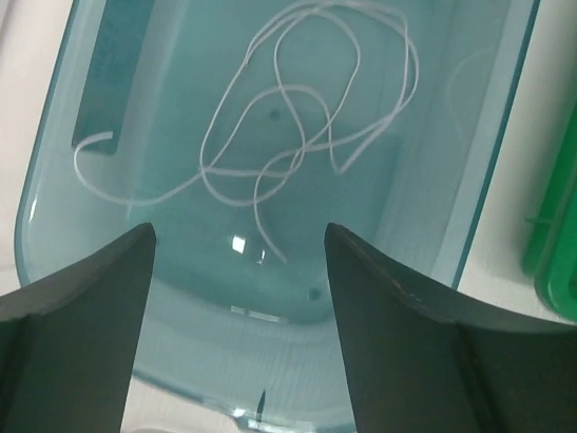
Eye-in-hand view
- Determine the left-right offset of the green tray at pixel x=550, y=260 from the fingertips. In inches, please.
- From here, 6.7 in to the right.
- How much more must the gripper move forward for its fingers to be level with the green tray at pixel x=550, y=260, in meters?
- It's 0.030 m.
